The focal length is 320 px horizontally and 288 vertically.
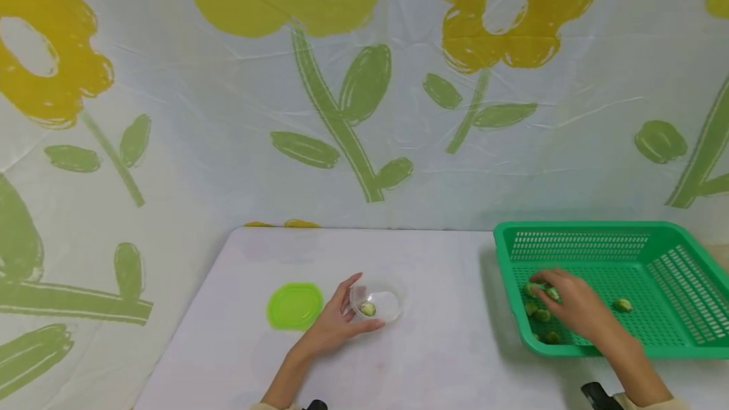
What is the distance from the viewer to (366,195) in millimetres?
671

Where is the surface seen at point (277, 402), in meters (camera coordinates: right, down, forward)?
(-0.116, 0.293, 0.430)

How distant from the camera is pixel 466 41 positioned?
0.427 meters

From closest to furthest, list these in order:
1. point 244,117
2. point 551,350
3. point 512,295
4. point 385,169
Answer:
point 551,350
point 512,295
point 244,117
point 385,169

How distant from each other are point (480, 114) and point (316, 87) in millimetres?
259

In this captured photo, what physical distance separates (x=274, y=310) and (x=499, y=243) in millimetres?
445

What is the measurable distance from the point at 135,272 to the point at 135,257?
0.081 feet

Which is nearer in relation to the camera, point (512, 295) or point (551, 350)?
point (551, 350)

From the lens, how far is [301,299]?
0.631m

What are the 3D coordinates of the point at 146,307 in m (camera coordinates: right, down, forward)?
(-0.346, 0.184, 0.538)

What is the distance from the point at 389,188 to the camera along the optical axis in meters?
0.642

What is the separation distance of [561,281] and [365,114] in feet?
1.342

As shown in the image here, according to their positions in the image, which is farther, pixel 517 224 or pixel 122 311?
pixel 517 224

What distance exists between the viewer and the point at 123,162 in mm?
508

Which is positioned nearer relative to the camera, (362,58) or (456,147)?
(362,58)

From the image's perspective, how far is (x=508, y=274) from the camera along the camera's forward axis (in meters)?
0.501

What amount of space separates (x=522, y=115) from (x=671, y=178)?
1.143 ft

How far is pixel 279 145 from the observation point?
570 millimetres

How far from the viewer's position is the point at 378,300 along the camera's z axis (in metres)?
0.611

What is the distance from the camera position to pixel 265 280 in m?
0.667

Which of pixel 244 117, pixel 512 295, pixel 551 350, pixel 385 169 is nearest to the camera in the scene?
pixel 551 350

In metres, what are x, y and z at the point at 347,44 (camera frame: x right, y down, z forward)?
(-0.022, -0.243, 0.450)

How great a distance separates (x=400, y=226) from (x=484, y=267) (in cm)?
20.7
